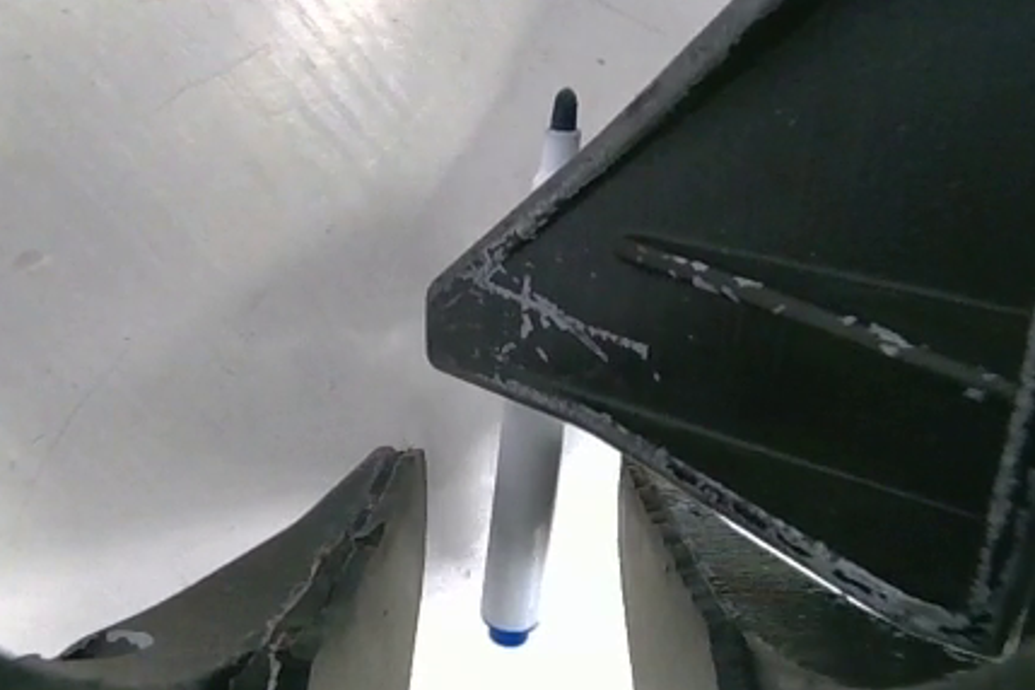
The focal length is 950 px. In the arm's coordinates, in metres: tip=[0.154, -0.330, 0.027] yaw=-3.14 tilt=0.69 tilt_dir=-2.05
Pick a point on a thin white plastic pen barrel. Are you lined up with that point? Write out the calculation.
Thin white plastic pen barrel: pixel (531, 435)
Spot straight below the gripper: (520, 469)
Error right in the picture ≈ 0.002 m
Error up in the picture ≈ 0.005 m
Picture right, in the arm's axes = (cos(yaw), sin(yaw)) = (cos(-3.14), sin(-3.14)) = (-1.000, -0.002)
Picture up, in the arm's axes = (-sin(yaw), cos(yaw)) = (0.002, -1.000)
Move = error right · picture right + error up · picture up = 0.002 · (-1.000, -0.002) + 0.005 · (0.002, -1.000) = (-0.002, -0.005) m
New position = tip + move = (0.154, -0.330) + (-0.002, -0.005) = (0.152, -0.335) m
Distance to move = √((-0.002)² + (-0.005)²) = 0.005 m
Lined up (within 0.02 m)? 0.005 < 0.02, so yes
